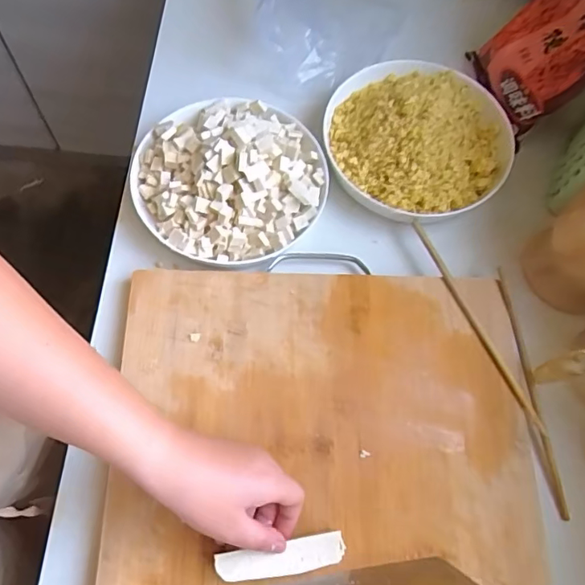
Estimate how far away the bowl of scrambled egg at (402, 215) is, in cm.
53.7
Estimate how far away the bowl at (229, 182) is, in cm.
51.1
